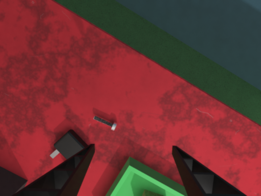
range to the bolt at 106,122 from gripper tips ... 81 millimeters
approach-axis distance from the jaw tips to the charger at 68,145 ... 64 millimeters
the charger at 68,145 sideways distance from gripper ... left 88 millimeters
